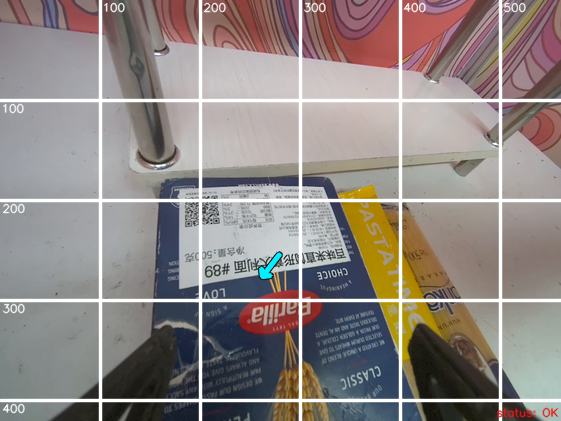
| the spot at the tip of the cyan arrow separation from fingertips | 6 centimeters |
